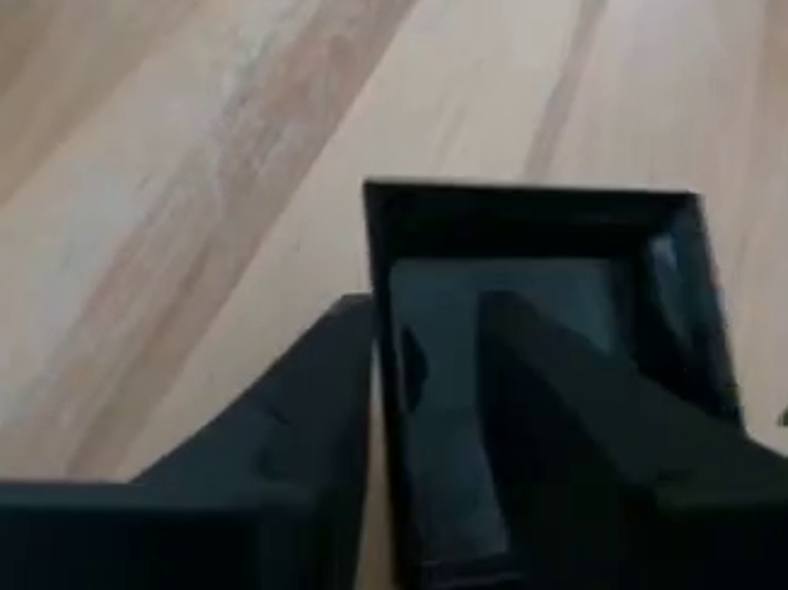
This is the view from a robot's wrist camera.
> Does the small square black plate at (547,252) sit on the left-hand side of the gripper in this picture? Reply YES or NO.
NO
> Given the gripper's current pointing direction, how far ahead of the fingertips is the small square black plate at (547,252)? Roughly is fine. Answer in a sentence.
It's 17mm.
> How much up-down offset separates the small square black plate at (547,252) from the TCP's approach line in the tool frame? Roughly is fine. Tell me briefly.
Should be 2mm up.
